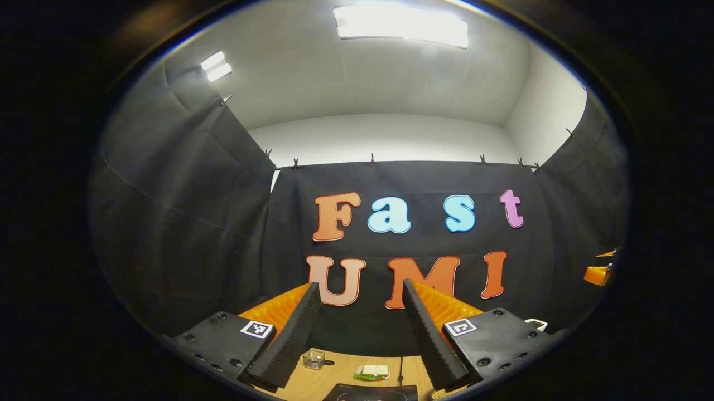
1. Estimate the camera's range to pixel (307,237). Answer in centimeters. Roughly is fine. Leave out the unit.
86
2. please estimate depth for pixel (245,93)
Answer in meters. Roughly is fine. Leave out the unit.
1.58
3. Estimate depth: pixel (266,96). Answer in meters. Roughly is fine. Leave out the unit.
1.72
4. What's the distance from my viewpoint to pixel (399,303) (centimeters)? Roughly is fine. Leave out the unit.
63
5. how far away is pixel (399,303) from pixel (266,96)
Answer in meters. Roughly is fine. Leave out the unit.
2.69
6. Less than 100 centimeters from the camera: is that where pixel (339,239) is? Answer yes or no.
Yes
